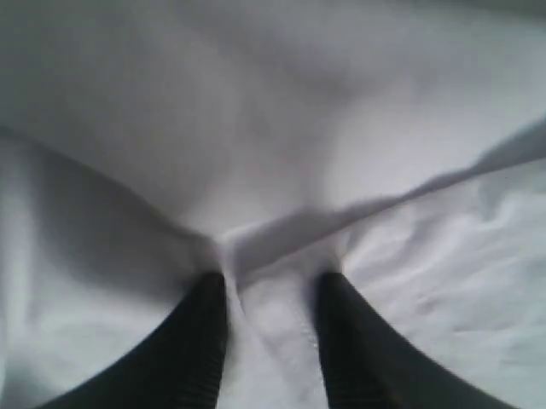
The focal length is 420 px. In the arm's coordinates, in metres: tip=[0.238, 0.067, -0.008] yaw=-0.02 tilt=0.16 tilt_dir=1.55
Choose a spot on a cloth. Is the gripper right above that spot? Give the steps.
Cloth: at (281, 128)
Where the gripper would land: (269, 300)
Offset right in the picture ~ 0.002 m
Offset up in the picture ~ 0.049 m
Picture right, in the arm's axes = (cos(yaw), sin(yaw)) = (cos(-0.02), sin(-0.02)) = (1.000, -0.020)
Picture up, in the arm's axes = (-sin(yaw), cos(yaw)) = (0.020, 1.000)
Move = offset right * picture right + offset up * picture up = 0.002 * (1.000, -0.020) + 0.049 * (0.020, 1.000) = (0.003, 0.049) m
Goal = tip + move = (0.238, 0.067) + (0.003, 0.049) = (0.241, 0.116) m
Distance to move = sqrt(0.003**2 + 0.049**2) = 0.049 m
Lined up (within 0.02 m)? 0.049 >= 0.02, so no
